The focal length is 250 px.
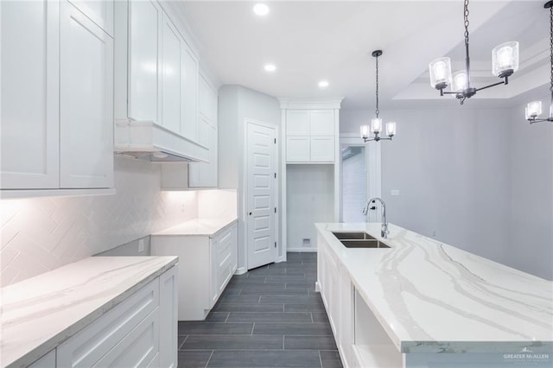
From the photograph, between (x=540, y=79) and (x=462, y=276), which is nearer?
(x=462, y=276)

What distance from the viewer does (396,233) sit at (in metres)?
2.54

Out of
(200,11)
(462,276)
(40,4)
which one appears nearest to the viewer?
(40,4)

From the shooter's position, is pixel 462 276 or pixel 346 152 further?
pixel 346 152

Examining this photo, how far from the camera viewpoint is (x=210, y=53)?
10.0 feet

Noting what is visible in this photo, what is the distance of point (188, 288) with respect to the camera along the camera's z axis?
8.52 feet

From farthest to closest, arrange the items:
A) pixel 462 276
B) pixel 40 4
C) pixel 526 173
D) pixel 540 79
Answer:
pixel 526 173 → pixel 540 79 → pixel 462 276 → pixel 40 4

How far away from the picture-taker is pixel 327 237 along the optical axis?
239 cm

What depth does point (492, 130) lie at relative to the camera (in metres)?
5.09

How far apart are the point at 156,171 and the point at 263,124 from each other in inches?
82.2

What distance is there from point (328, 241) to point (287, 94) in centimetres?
297

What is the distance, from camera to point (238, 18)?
2398mm

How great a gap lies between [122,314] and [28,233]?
0.69 m

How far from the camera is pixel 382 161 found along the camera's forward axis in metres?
5.17

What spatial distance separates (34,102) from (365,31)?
2806mm

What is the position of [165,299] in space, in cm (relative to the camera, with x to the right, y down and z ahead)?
(-71, 74, 161)

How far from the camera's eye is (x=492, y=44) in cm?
335

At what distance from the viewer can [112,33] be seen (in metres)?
1.55

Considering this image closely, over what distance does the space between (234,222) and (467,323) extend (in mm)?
3057

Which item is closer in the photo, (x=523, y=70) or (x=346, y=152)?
(x=523, y=70)

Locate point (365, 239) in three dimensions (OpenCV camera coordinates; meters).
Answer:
(0.93, 0.58, 2.63)

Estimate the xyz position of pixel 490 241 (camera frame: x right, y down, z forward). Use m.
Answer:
(4.34, 1.17, 5.09)

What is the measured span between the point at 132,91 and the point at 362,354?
2.06 m
